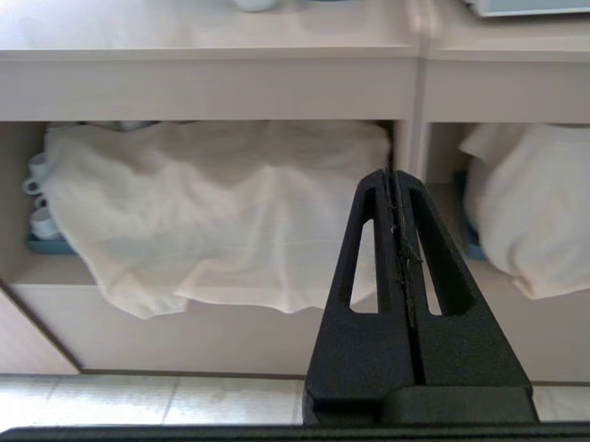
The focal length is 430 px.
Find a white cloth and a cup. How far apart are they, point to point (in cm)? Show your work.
White cloth: at (200, 207), depth ≈ 82.9 cm
Cup: at (43, 225), depth ≈ 90.8 cm
Offset in the image plane ≈ 37.2 cm
Depth offset = 90.8 - 82.9 = 7.9 cm
Distance = √(offset in the image plane² + depth offset²) = √(37.2² + 7.9²) = 38.0 cm
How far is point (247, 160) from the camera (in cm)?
82.7
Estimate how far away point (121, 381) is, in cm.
113.1
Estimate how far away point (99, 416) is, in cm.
105.4
